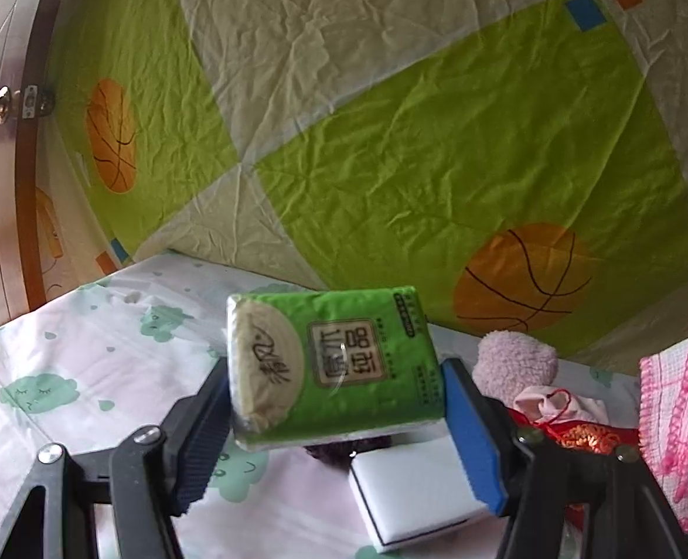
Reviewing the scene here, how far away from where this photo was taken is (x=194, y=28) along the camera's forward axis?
31.0 centimetres

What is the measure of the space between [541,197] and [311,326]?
0.284 meters

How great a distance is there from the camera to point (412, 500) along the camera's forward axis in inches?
6.17

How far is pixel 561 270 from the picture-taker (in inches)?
12.51

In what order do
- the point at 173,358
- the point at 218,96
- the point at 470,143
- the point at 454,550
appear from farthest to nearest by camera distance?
the point at 218,96 > the point at 470,143 > the point at 173,358 > the point at 454,550

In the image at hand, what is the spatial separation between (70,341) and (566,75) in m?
0.507

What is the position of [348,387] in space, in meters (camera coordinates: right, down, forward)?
(0.001, 0.032, 0.103)

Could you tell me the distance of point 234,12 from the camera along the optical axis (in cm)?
29.5

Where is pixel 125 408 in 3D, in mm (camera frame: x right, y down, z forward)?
(-149, 89, 201)

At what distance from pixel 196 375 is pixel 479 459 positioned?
231 millimetres

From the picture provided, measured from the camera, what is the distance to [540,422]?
0.714ft

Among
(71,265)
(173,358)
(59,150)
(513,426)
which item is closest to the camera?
(513,426)

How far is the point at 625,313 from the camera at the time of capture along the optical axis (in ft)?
1.084

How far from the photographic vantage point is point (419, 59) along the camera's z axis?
278 mm

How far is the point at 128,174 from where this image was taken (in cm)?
42.0

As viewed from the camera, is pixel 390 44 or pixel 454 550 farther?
pixel 390 44

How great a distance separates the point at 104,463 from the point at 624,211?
1.367ft

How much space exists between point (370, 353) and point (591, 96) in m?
0.330

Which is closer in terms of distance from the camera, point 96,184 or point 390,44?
point 390,44

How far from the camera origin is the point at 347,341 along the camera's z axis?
0.367 feet

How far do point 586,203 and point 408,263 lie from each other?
195 mm

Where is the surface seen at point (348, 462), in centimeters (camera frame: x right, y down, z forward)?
(0.3, 11.8, 21.0)

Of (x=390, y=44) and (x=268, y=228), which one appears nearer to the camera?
(x=390, y=44)
